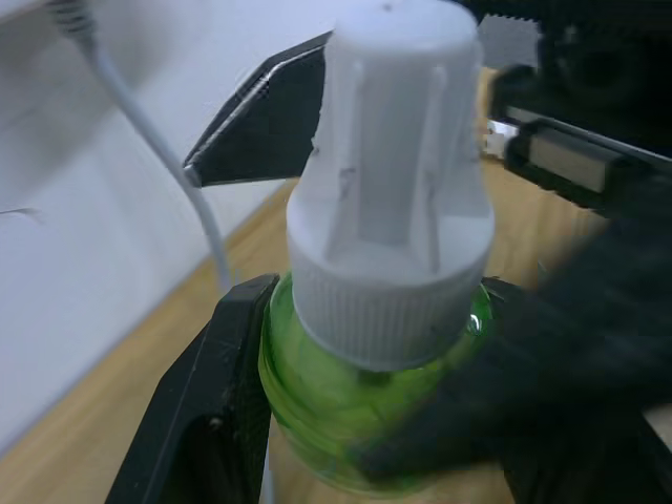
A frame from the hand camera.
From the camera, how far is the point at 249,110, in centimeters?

7.5 cm.

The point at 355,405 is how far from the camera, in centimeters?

6.7 cm.

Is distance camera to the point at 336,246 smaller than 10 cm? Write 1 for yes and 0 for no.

1

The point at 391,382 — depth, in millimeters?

67 mm.

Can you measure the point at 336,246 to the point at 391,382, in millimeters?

25 mm.

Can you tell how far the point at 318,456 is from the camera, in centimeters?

7.0 cm.

